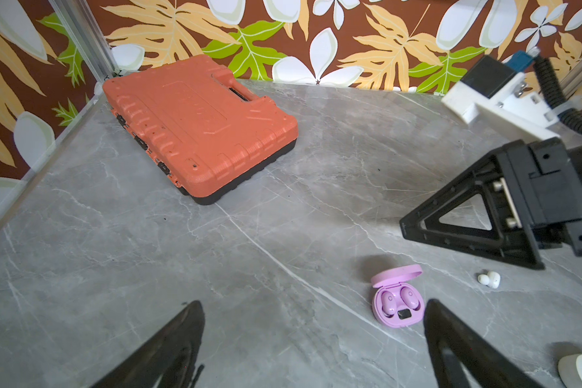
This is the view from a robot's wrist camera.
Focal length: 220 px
Operator: Turning the camera which way, left or right, would succeed in moving the lilac-pink charging case seen at (390, 280) toward the centre of the frame?
Robot: right
Operator: If you cut the photo in half but wanted to keep the lilac-pink charging case seen at (390, 280), which half would you keep, right or left?
Robot: right
